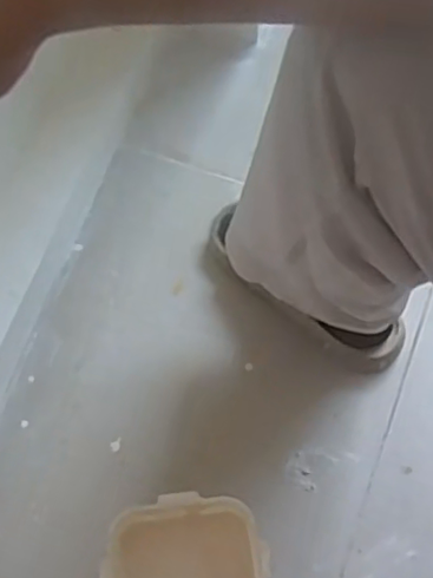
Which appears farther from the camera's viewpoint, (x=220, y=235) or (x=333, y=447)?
(x=220, y=235)

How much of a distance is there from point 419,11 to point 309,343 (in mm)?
523

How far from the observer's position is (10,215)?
33.79 inches

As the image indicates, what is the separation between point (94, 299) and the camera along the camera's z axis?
35.28 inches

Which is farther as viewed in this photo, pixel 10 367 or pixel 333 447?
pixel 10 367

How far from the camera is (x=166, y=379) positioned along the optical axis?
853 millimetres

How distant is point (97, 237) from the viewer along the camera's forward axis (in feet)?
3.065

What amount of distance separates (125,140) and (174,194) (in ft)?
0.385

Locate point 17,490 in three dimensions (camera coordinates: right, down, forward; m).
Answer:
(-0.228, 0.230, 0.785)

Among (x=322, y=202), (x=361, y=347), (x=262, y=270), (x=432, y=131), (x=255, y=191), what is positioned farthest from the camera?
(x=361, y=347)

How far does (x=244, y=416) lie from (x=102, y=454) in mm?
173

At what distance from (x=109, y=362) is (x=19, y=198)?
0.730ft

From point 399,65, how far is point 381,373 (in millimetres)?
499

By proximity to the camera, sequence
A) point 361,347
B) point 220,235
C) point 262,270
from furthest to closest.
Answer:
point 220,235 > point 361,347 > point 262,270

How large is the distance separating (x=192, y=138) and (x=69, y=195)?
0.221 m

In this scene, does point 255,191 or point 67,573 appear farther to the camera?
point 67,573

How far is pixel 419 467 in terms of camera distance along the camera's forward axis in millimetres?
799

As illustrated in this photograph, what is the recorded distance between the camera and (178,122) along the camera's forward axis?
1.041m

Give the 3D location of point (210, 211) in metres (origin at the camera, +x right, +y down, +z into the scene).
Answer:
(-0.009, -0.097, 0.951)

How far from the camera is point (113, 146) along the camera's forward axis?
3.295 ft

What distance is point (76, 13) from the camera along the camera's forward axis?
41.8 centimetres

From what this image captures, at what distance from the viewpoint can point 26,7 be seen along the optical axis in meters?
0.416

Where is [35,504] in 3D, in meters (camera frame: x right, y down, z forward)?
(-0.205, 0.244, 0.777)
